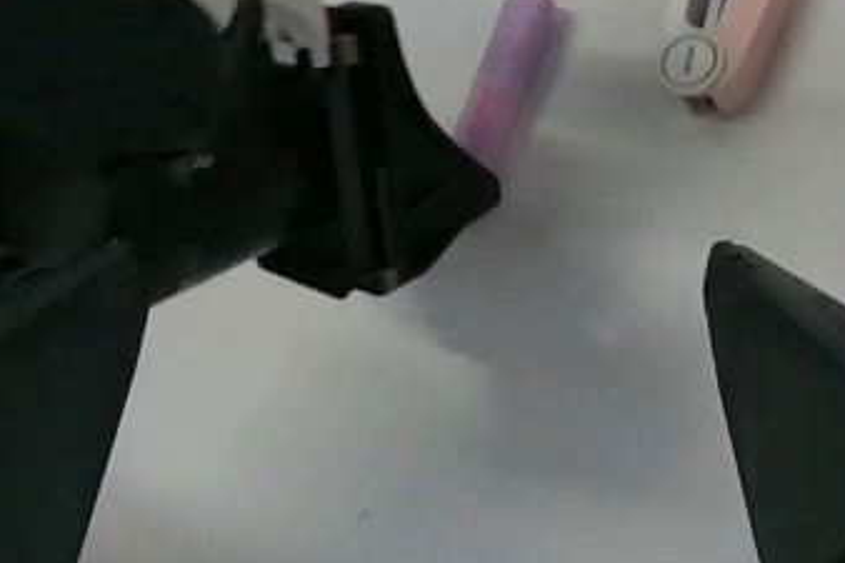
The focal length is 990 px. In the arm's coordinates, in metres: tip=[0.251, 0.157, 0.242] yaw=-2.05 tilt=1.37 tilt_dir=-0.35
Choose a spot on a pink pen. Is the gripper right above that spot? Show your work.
Pink pen: at (523, 33)
Going straight down, the gripper lands at: (790, 459)
Offset right in the image ≈ -0.081 m
Offset up in the image ≈ 0.175 m
Image right, in the arm's axes = (cos(yaw), sin(yaw)) = (cos(-2.05), sin(-2.05)) = (-0.461, -0.887)
Image up, in the arm's axes = (-sin(yaw), cos(yaw)) = (0.887, -0.461)
Move = offset right · image right + offset up · image up = -0.081 · (-0.461, -0.887) + 0.175 · (0.887, -0.461) = (0.193, -0.009) m
New position = tip + move = (0.251, 0.157) + (0.193, -0.009) = (0.444, 0.148) m
Length of the move = √(0.193² + (-0.009)²) = 0.193 m
Lined up (within 0.02 m)? 0.193 ≥ 0.02, so no
